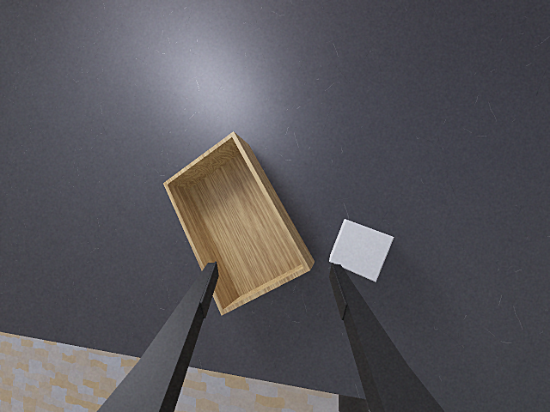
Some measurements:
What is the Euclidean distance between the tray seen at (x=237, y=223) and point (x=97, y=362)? 1783 millimetres
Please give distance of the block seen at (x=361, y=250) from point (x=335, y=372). 164 millimetres
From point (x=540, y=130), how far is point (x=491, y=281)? 161 millimetres
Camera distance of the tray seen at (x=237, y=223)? 300 millimetres
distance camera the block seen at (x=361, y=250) 211 millimetres
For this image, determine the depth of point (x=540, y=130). 214 millimetres
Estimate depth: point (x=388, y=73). 259 millimetres
